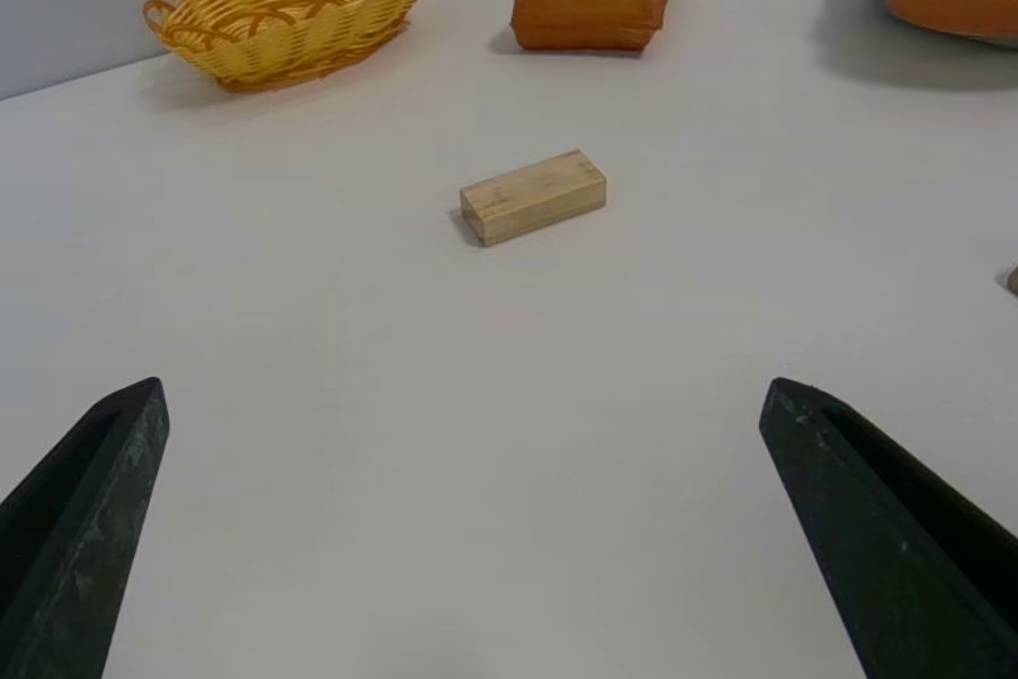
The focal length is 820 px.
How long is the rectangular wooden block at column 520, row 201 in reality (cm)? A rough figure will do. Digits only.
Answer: 6
